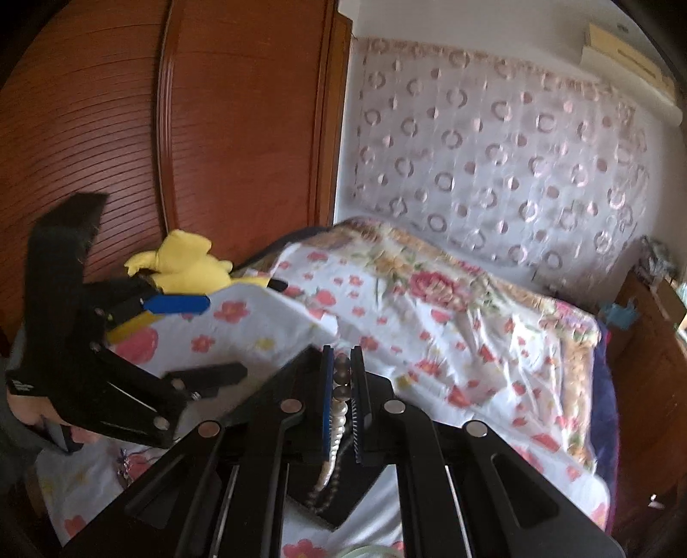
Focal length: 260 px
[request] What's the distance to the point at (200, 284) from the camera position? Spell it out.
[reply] Six hundred two millimetres
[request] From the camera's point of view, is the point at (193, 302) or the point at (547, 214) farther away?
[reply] The point at (547, 214)
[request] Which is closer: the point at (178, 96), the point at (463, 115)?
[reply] The point at (178, 96)
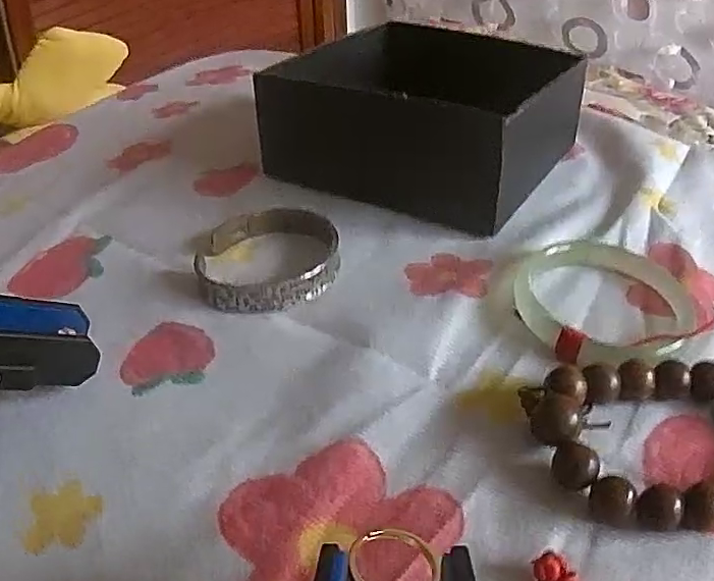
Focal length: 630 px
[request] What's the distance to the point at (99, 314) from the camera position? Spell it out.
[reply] Two hundred forty millimetres
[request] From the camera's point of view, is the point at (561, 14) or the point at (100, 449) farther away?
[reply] The point at (561, 14)
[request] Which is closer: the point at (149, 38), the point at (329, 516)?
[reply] The point at (329, 516)
